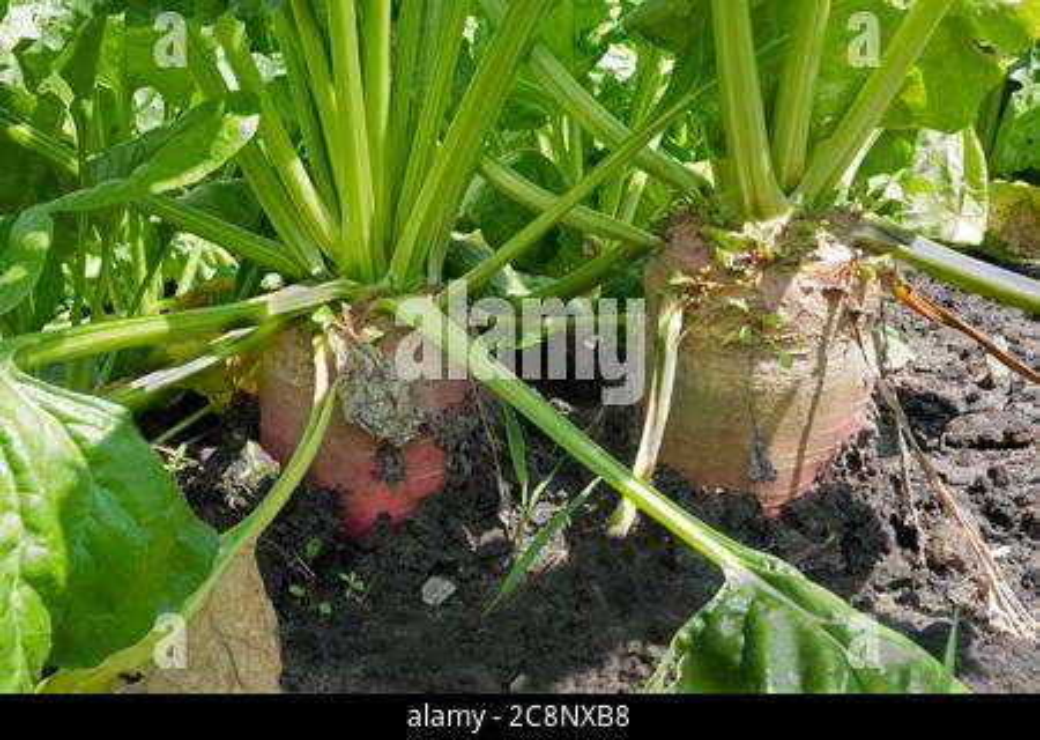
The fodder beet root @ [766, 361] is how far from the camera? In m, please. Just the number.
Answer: 1.033
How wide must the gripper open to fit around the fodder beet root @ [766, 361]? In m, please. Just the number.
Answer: 0.134
